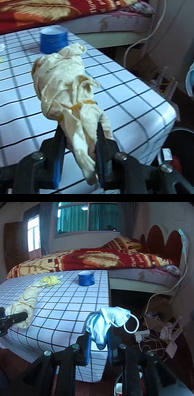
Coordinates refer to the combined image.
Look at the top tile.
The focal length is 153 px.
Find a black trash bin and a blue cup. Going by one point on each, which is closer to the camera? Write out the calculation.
Black trash bin: pixel (190, 158), depth ≈ 43.0 cm
Blue cup: pixel (53, 41), depth ≈ 34.2 cm
Compare the depths: 34.2 < 43.0
Answer: blue cup
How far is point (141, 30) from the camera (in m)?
0.91
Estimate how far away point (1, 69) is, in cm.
30.6
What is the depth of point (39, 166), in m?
0.07
